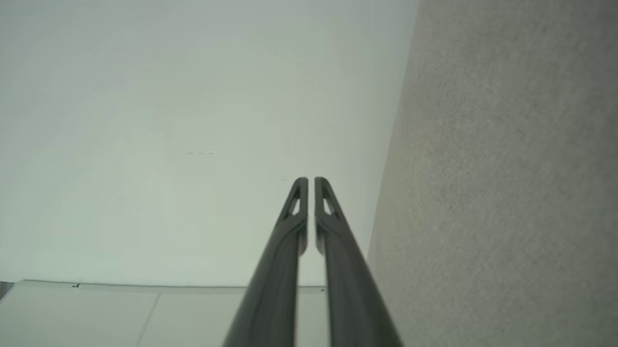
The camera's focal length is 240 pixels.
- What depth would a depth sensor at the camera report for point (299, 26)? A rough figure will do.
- 44 centimeters
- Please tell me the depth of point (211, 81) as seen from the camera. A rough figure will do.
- 47 centimeters
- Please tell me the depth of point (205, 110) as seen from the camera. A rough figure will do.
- 49 centimeters
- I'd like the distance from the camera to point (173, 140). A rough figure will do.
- 53 centimeters
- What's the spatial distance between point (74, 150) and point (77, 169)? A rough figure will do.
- 5 centimeters
